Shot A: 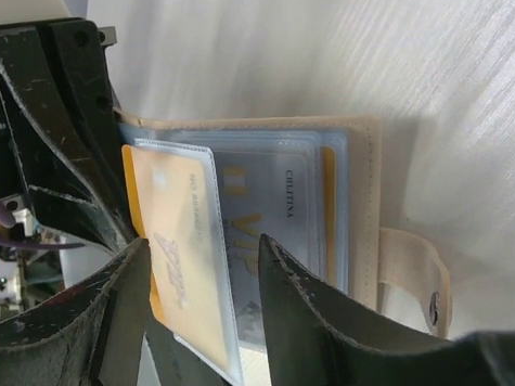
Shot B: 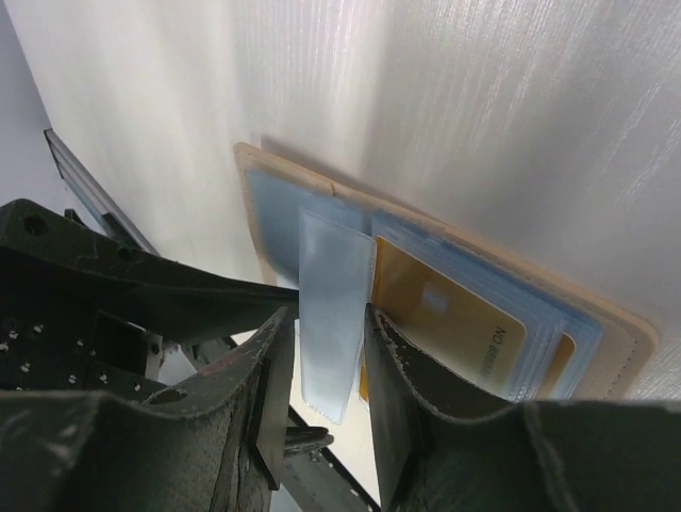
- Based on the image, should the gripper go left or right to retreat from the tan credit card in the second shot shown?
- left
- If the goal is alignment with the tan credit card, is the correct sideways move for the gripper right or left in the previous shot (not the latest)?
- left
